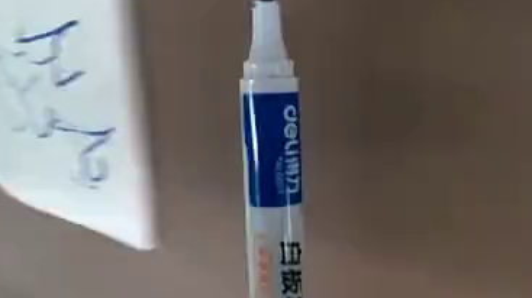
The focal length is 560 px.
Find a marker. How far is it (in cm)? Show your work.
Pixel: (270, 86)
Edges: (247, 228), (302, 226)
Size in the image = sqrt((302 - 247)**2 + (228 - 226)**2) = 55 px
True size ~ 1.4 cm
Distance = focal length * true size / size in the image = 560 * 1.4 / 55 = 14.3 cm
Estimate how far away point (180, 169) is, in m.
0.344
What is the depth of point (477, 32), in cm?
22.0
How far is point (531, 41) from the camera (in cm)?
21.2
